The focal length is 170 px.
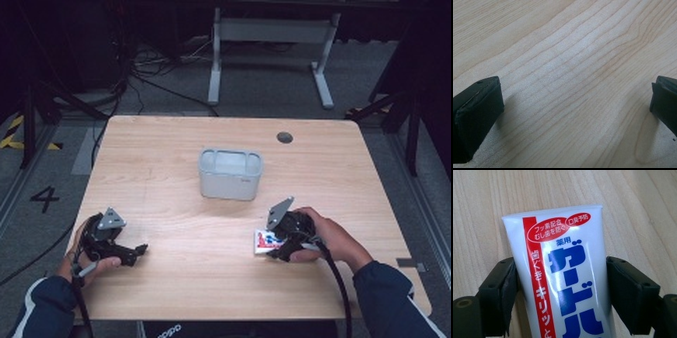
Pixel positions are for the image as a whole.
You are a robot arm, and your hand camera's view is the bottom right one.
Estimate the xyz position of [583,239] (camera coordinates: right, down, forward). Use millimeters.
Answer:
(10, -8, 94)

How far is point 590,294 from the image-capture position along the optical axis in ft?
0.296

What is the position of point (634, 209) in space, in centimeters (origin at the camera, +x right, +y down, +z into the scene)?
(4.8, -3.1, 12.4)

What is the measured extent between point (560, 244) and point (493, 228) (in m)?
0.047

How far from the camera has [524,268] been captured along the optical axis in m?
0.082

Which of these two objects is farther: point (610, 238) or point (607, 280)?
point (610, 238)

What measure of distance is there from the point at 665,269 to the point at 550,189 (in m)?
0.096

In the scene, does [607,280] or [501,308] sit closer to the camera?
[501,308]

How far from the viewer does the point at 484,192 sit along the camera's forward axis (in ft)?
0.352

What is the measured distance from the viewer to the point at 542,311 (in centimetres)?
8.7

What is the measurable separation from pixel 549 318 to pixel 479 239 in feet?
0.217

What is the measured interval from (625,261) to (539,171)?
8.1cm

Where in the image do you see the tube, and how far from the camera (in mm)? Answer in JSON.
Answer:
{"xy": [566, 242], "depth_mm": 92}

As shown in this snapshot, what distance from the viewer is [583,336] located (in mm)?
88

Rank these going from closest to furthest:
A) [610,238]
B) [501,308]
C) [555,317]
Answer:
[501,308] < [555,317] < [610,238]

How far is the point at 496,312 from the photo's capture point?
0.062m

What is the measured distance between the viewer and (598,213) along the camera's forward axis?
101 mm

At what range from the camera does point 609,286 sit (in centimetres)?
8.8
